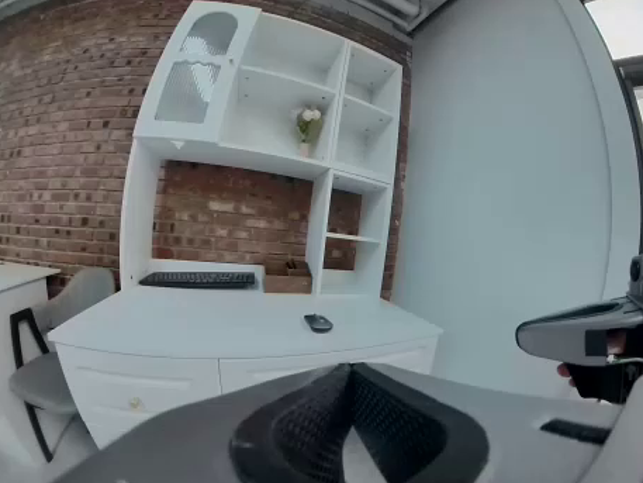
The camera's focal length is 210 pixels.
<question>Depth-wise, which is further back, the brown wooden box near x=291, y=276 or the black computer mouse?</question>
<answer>brown wooden box</answer>
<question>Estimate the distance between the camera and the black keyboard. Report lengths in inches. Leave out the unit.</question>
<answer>25.6</answer>
